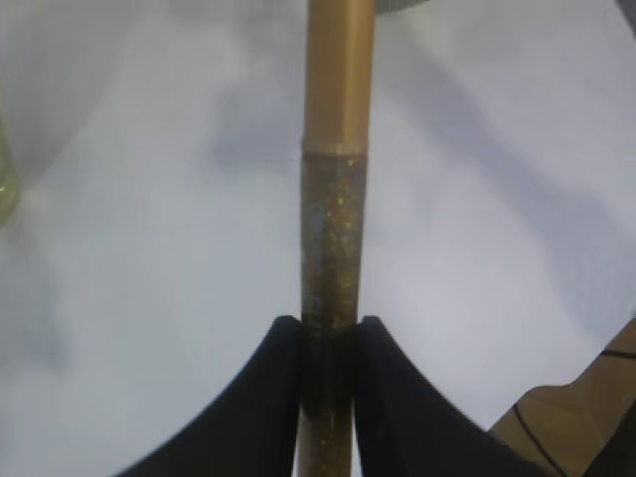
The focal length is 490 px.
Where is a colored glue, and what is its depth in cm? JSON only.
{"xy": [335, 198], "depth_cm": 9.8}
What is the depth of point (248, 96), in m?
0.367
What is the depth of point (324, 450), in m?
0.111
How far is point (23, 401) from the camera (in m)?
0.261
